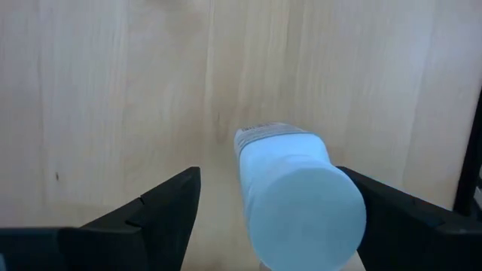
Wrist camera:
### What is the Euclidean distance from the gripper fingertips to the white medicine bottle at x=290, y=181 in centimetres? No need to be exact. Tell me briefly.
4 centimetres.

